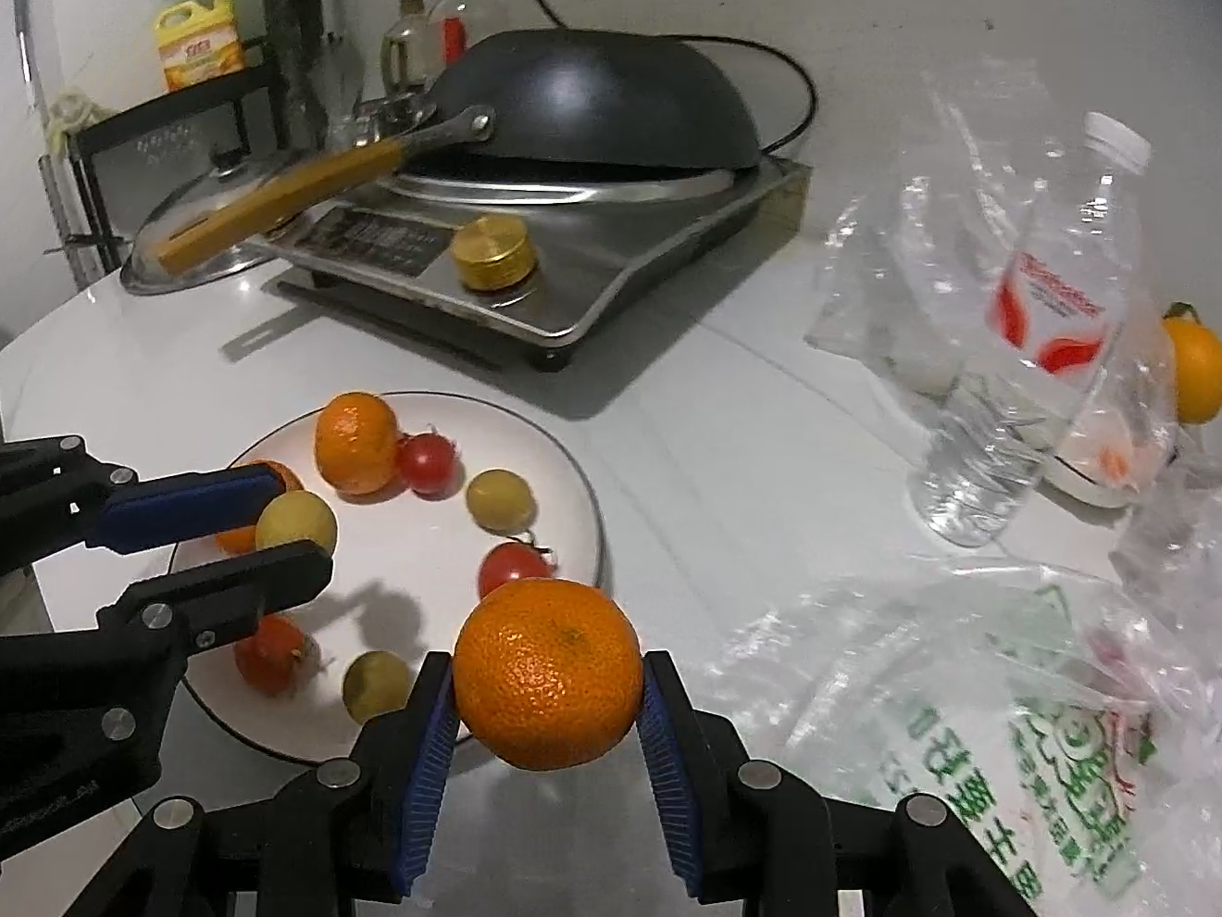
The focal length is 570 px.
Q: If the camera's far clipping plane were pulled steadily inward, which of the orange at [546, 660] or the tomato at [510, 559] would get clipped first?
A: The tomato.
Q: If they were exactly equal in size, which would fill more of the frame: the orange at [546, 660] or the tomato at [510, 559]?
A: The orange.
